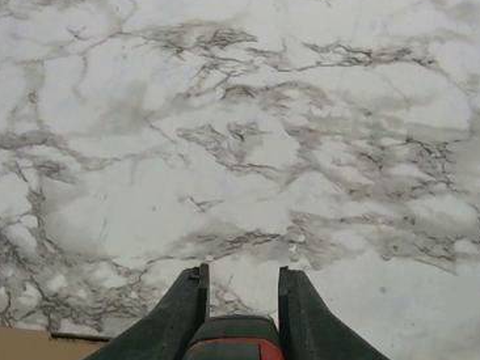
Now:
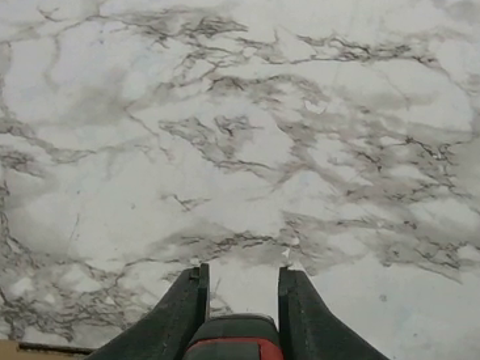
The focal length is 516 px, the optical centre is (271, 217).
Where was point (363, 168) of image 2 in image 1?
[365, 167]
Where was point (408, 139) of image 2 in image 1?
[408, 139]
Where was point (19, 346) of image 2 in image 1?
[51, 336]
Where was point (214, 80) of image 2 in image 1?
[226, 89]
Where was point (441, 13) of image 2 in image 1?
[441, 16]
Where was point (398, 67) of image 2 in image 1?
[399, 70]
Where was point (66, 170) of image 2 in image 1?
[94, 177]
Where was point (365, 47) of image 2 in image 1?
[367, 52]
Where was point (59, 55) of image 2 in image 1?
[87, 71]
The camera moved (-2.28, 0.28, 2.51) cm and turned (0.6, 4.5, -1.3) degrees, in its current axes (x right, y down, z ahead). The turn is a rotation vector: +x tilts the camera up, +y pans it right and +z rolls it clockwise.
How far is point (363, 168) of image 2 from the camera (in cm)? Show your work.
In image 1: (365, 167)
Lens distortion: small
With the camera's turn undone = (365, 167) rotated by (-0.6, -4.5, 1.3) degrees = (325, 175)
Shift in x = 325 - 363 = -38 px
Pixels from centre = 325 - 271 = 54 px
Depth = (focal length · move right - pixels from centre · move ahead) / shift = (516 · (-2.28) - 54 · 2.51) / (-38) = (-1176.48 - 135.54) / (-38) = -1312.02 / (-38) = 34.5 cm
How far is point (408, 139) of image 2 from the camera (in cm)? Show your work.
In image 1: (408, 139)
Lens distortion: small
With the camera's turn undone = (408, 139) rotated by (-0.6, -4.5, 1.3) degrees = (367, 148)
Shift in x = 367 - 408 = -41 px
Pixels from centre = 367 - 271 = 96 px
Depth = (focal length · move right - pixels from centre · move ahead) / shift = (516 · (-2.28) - 96 · 2.51) / (-41) = (-1176.48 - 240.96) / (-41) = -1417.44 / (-41) = 34.6 cm
